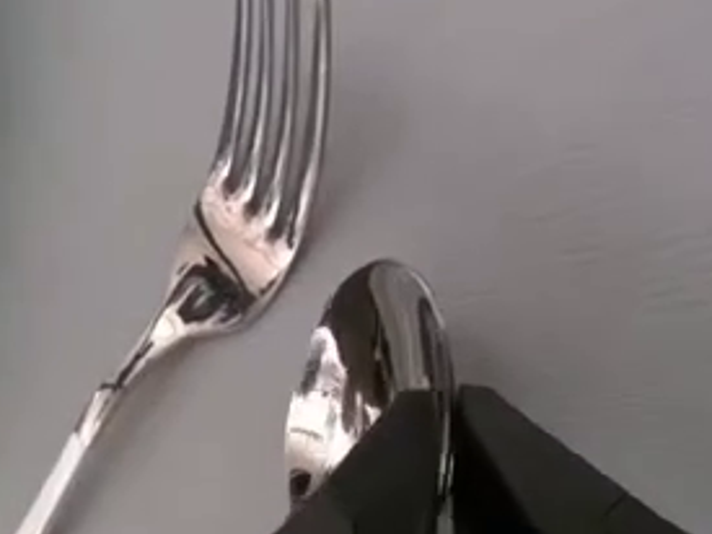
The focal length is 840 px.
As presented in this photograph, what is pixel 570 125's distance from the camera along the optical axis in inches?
4.65

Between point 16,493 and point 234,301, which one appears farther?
point 16,493

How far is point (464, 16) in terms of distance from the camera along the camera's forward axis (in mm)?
130

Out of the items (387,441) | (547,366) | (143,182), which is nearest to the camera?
(387,441)

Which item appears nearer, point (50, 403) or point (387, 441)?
point (387, 441)

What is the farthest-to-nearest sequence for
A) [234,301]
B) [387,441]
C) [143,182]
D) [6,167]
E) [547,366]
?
[6,167] > [143,182] > [234,301] > [547,366] > [387,441]

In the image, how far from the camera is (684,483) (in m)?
0.104

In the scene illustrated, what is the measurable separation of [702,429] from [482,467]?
38 mm

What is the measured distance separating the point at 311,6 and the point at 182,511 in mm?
93

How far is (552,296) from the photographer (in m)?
0.117

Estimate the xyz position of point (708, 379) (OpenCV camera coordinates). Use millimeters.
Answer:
(44, 14, 104)

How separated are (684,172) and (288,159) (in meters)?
0.064

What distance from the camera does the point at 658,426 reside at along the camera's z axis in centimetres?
10.7

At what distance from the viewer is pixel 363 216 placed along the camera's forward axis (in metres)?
0.137

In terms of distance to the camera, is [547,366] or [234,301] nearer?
[547,366]

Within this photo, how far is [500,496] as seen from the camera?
76 millimetres

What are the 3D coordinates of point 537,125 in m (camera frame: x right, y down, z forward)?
(0.026, -0.020, 0.121)

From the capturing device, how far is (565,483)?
0.249 ft

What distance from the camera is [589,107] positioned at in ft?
0.384

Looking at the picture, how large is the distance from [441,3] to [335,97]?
0.076 ft

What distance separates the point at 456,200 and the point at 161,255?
6.4 centimetres

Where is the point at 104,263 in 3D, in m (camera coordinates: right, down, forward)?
(-0.051, -0.001, 0.171)

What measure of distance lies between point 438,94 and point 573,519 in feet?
0.257
